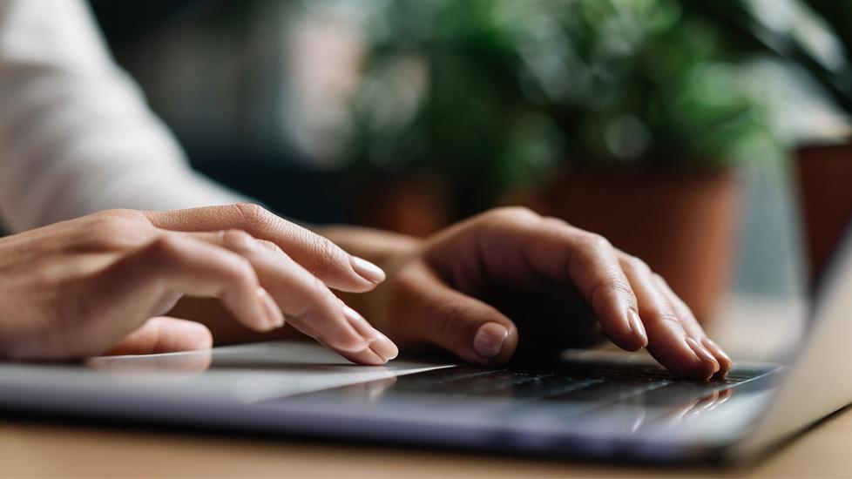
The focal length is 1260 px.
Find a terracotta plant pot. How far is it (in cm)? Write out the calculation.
Position in the image: (658, 223)
Edges: (551, 183), (733, 251)
Apparent size = sqrt((733 - 551)^2 + (251 - 183)^2) = 194 px
Real size ≈ 16.0 cm
Distance from the camera = focal length * real size / apparent size = 1260 * 16.0 / 194 = 103.9 cm
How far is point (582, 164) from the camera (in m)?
1.072
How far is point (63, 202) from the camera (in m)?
0.881
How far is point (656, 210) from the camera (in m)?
1.034
